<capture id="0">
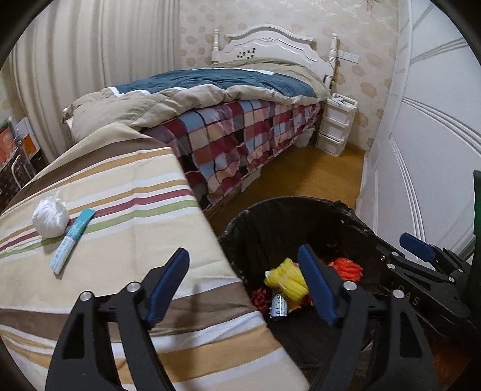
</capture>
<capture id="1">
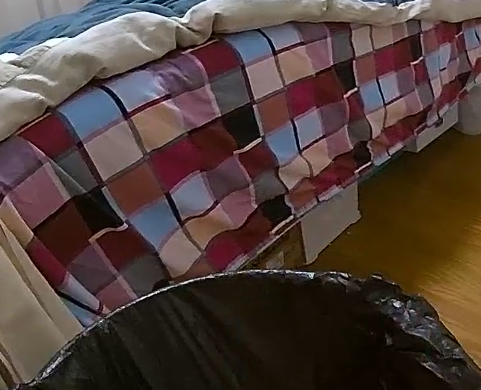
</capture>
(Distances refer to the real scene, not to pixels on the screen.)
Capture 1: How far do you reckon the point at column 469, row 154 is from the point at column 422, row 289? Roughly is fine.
approximately 0.67 m

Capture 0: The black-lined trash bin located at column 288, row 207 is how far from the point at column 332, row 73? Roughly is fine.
approximately 1.89 m

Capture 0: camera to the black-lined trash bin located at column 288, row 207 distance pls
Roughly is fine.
approximately 0.32 m

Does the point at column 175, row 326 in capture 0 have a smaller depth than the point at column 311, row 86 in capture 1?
yes

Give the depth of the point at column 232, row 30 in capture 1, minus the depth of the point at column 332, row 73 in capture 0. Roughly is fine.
-0.71 m

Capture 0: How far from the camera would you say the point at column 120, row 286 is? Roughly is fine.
approximately 0.12 m

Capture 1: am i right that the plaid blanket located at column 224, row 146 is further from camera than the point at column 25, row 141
yes

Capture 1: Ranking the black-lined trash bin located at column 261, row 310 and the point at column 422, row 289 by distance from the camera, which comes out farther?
the point at column 422, row 289

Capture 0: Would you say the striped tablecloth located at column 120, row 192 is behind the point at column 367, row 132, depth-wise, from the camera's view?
no

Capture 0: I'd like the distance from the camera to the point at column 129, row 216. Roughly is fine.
approximately 0.17 m

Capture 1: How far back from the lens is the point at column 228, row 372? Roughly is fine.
approximately 0.29 m

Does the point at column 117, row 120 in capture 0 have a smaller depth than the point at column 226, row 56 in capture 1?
yes

